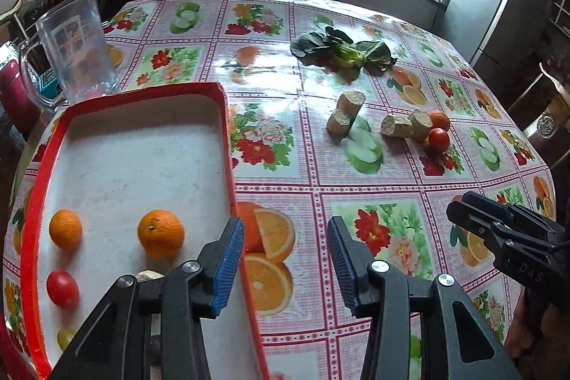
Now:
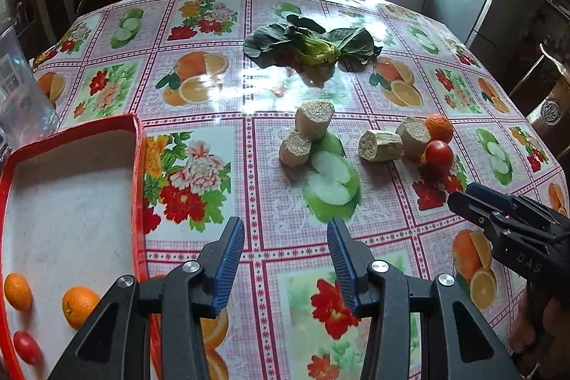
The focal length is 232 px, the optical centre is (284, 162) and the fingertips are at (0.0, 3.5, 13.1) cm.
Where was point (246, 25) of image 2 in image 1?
[291, 30]
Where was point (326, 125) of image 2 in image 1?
[359, 109]
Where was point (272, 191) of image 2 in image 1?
[323, 148]
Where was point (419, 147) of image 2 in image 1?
[424, 131]
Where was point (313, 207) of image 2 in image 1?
[352, 161]
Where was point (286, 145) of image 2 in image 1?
[334, 117]
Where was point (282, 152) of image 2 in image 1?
[330, 122]
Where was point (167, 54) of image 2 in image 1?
[226, 45]
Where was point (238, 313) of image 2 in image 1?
[303, 230]
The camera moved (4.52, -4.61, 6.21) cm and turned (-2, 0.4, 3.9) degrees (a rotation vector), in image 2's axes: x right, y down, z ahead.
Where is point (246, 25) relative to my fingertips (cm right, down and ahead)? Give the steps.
Same point in image 1: (291, 30)
Lens distortion: too large to triangulate
Estimated depth ~ 27.4 cm
Right of the camera ~ -5.2 cm
Down from the camera ~ -18.8 cm
From the fingertips = (right, down, depth) - fingertips = (-5.2, -18.8, 27.4) - (0.0, 3.5, 13.1) = (-5.2, -22.3, 14.3) cm
If I closed now, would that point be between the fingertips? no
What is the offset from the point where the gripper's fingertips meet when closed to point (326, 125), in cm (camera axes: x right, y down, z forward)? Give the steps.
Same point in image 1: (359, 109)
Lens distortion: too large to triangulate
Estimated depth ~ 18.2 cm
Right of the camera = (x - centre x) * depth / focal length = (326 - 284) * 18.2 / 232 = 3.3 cm
Down from the camera = (y - centre y) * depth / focal length = (125 - 162) * 18.2 / 232 = -2.9 cm
From the fingertips = (right, down, depth) - fingertips = (3.3, -2.9, 18.2) - (0.0, 3.5, 13.1) = (3.3, -6.4, 5.1) cm
If I closed now, would that point be between the fingertips? no
